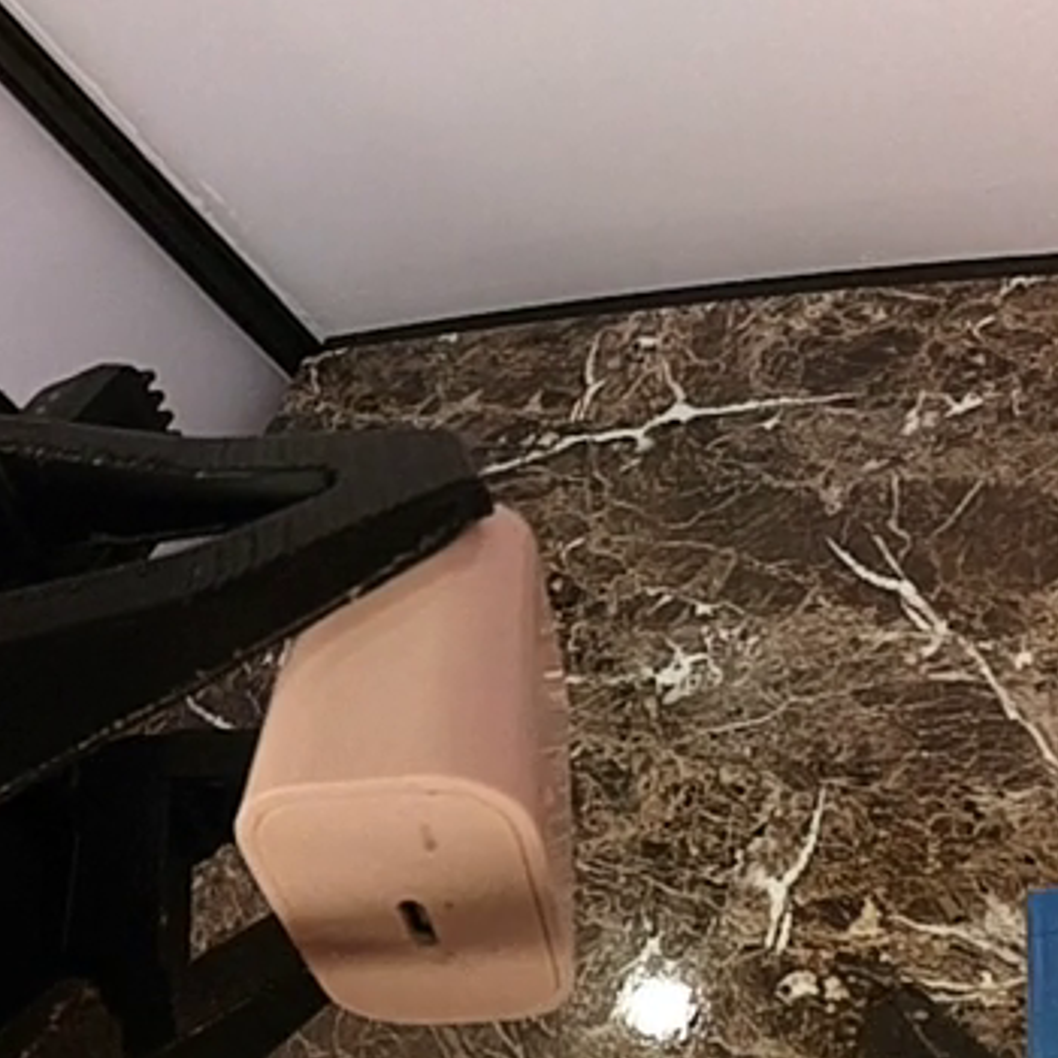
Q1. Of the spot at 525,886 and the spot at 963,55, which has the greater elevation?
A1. It's the spot at 525,886.

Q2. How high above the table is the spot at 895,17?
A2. It's 14.6 centimetres up.

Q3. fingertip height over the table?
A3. I'd estimate 31.2 centimetres.

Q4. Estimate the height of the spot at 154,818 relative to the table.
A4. It's 30.7 centimetres up.

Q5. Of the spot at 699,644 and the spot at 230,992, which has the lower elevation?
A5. The spot at 699,644 is lower.

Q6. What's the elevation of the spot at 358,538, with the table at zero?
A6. It's 33.9 centimetres up.

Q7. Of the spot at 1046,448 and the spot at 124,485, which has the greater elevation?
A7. The spot at 124,485 is higher.

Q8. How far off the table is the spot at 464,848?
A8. Its height is 32.9 centimetres.

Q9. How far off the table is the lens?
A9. The camera is at 40.3 centimetres.

